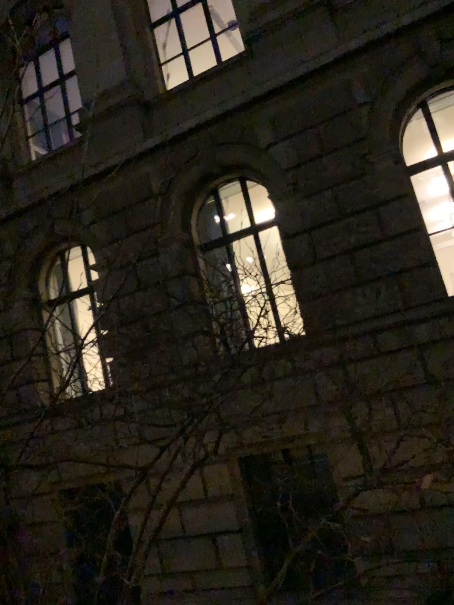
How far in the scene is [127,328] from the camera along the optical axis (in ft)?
3.96

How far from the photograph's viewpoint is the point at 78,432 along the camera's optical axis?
4.06ft

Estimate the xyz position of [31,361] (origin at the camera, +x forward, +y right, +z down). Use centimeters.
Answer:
(111, -43, 14)

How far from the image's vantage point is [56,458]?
4.46ft

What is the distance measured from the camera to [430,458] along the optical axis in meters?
1.21

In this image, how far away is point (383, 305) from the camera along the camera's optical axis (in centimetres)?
154

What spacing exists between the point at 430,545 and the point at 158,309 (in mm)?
1477

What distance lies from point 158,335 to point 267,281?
0.31 meters

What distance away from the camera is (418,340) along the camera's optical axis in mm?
1426

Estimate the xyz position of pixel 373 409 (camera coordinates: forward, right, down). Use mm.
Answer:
(1586, 463, 354)

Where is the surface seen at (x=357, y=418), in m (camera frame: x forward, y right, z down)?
(1.59, 0.41, 0.38)

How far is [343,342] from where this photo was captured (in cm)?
115

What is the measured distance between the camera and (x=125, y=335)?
120 cm

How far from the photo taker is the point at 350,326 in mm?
1313
